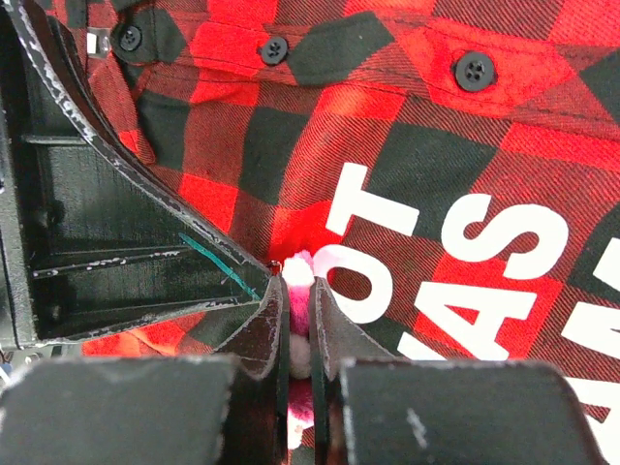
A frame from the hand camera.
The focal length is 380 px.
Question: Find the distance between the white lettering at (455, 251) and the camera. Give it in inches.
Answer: About 5 in from the camera.

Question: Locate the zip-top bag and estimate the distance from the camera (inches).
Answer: I don't see the zip-top bag anywhere in the frame.

